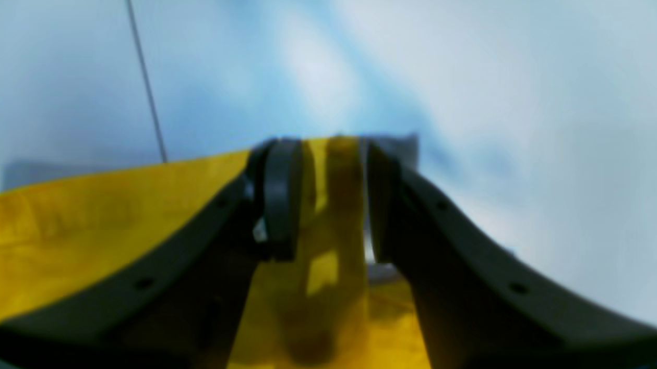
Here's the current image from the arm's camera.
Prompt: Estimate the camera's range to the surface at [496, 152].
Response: 11.6cm

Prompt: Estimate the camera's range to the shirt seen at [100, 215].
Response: 12.0cm

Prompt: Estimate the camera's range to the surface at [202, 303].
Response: 6.7cm

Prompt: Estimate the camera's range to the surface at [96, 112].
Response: 12.2cm

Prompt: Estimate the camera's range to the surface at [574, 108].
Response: 11.0cm

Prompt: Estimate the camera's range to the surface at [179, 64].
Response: 11.5cm

